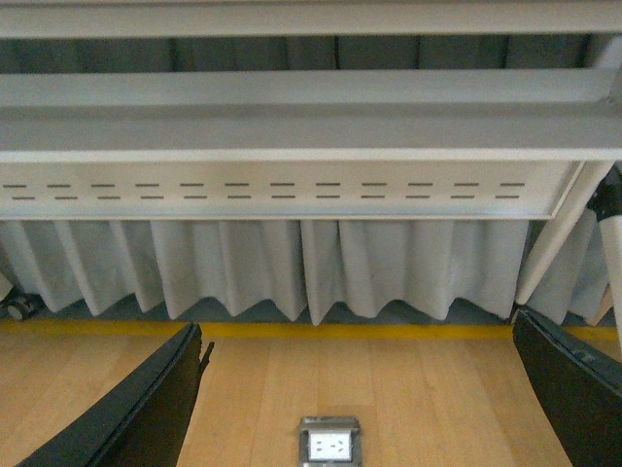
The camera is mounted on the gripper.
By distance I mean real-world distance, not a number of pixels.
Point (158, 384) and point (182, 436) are 2 centimeters apart.
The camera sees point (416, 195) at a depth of 80 centimeters.
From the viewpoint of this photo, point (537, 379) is 9 centimeters away.
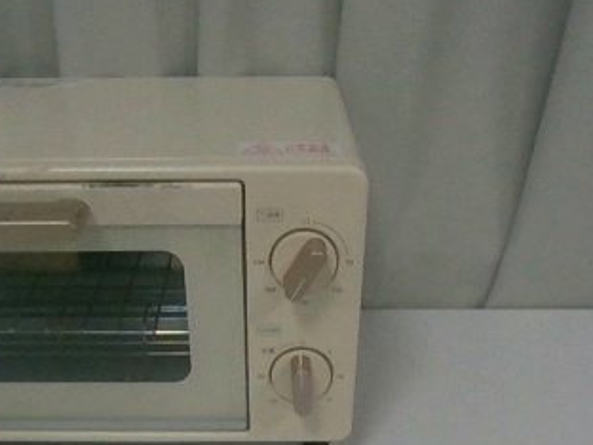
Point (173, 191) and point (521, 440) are 30 centimeters apart.
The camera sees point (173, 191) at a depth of 38 centimeters.
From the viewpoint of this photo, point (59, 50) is 53 centimeters away.
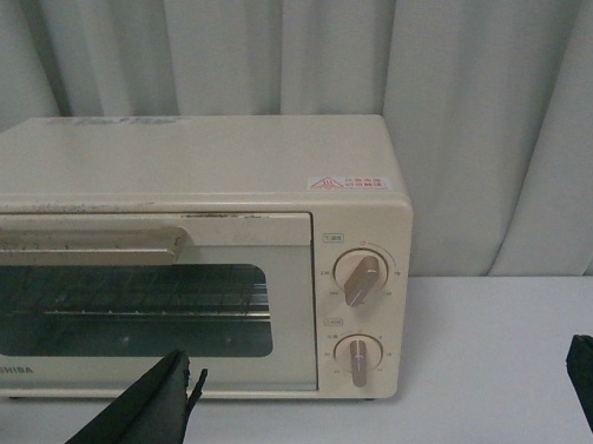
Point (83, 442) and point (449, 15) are 43 centimeters apart.
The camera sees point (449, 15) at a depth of 40 centimeters.
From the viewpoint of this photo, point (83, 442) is 7 centimeters away.
